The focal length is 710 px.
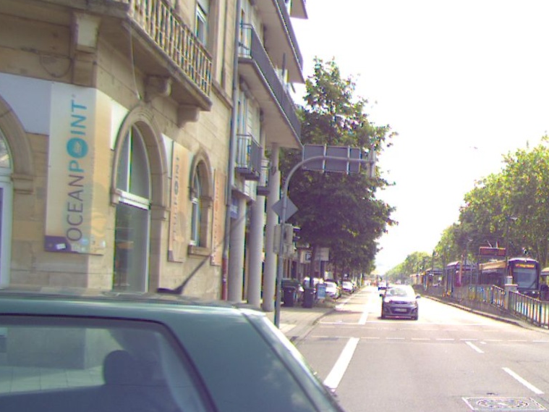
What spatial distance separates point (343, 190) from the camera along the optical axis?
3851 cm

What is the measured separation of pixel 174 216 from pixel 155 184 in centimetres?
123

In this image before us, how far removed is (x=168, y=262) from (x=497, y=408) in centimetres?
820

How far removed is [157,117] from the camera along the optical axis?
14050 mm

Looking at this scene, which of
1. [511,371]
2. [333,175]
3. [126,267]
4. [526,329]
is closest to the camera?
[511,371]

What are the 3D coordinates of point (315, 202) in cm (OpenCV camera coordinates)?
(231, -20, 4026)

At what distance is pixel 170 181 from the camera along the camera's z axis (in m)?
14.8

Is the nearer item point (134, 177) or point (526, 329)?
point (134, 177)

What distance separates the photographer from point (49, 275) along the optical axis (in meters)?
10.7

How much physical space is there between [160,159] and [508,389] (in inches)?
301

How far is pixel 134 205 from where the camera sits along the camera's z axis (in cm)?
1411

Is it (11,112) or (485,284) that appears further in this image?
(485,284)

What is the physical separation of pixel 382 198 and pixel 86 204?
104 feet

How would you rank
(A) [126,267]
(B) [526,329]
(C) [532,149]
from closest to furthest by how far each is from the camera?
(A) [126,267], (B) [526,329], (C) [532,149]

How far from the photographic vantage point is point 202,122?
678 inches

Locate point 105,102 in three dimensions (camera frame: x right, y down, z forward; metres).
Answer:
(-2.36, -1.40, 11.56)

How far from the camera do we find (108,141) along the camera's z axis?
458 inches

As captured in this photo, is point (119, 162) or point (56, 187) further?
point (119, 162)

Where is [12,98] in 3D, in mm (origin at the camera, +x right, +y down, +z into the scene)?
(-3310, -1296, 10705)

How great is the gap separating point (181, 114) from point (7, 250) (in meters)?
5.24

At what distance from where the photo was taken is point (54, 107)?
10.8m

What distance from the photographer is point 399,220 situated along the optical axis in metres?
41.9

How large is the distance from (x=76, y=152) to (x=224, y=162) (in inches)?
342
